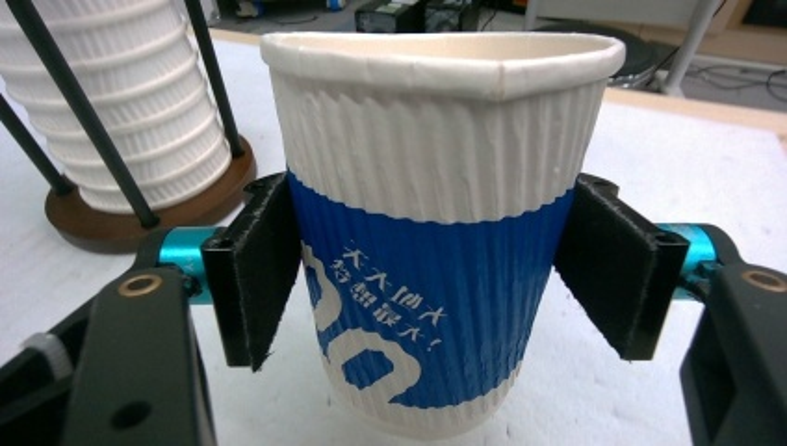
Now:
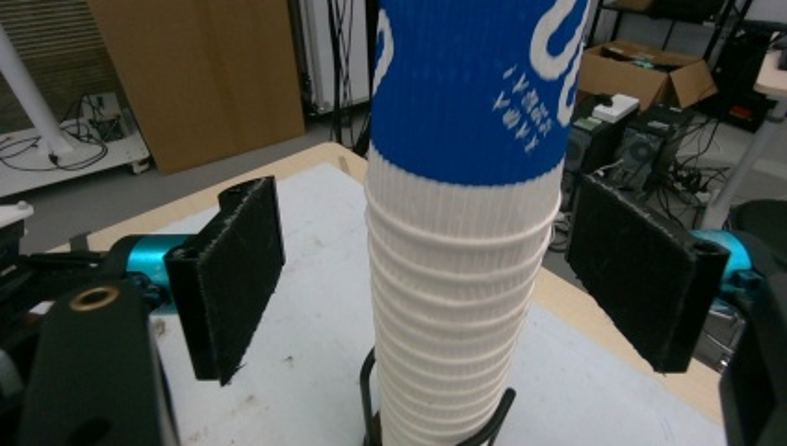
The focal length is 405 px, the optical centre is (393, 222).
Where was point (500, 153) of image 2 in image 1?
moved
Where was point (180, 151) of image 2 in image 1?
out of view
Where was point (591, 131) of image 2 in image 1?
[393, 13]
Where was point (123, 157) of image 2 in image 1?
out of view
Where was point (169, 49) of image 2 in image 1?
out of view
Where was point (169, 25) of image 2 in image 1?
out of view
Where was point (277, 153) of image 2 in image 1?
hidden
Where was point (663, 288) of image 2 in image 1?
on the gripper
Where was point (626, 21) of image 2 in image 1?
out of view
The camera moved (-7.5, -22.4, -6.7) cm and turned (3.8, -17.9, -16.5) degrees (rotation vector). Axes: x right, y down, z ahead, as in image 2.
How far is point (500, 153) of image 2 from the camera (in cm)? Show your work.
In image 1: it moved, so can't triangulate
Depth ≈ 11.8 cm
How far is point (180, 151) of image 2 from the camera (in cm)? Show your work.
In image 1: out of view, so can't triangulate
Depth ≈ 185.7 cm
